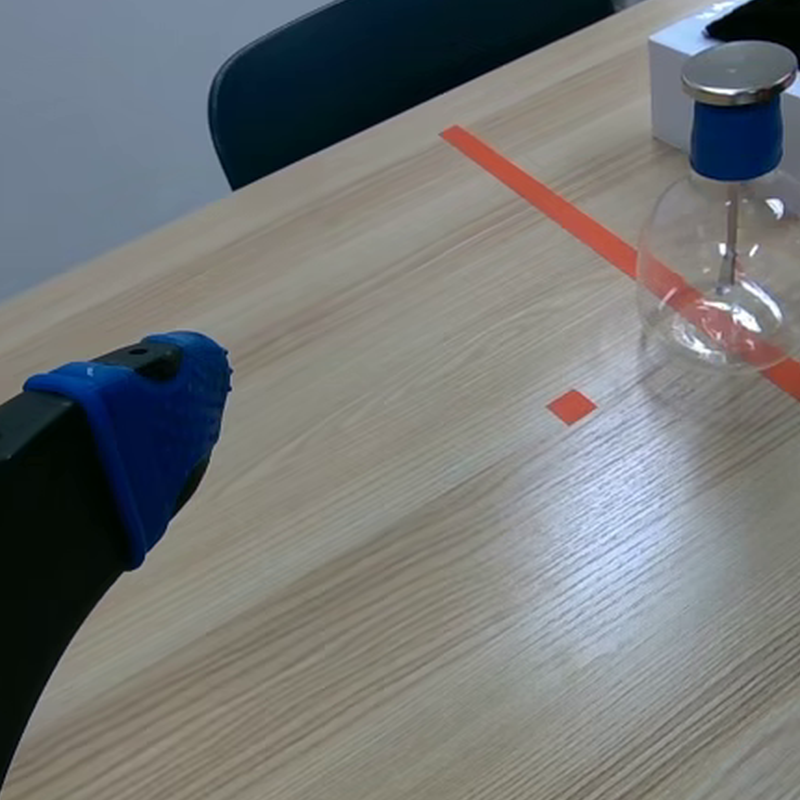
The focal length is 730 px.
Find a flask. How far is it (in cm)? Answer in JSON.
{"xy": [730, 249], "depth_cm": 33.9}
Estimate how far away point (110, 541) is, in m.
0.092
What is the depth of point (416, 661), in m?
0.318
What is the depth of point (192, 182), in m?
1.705
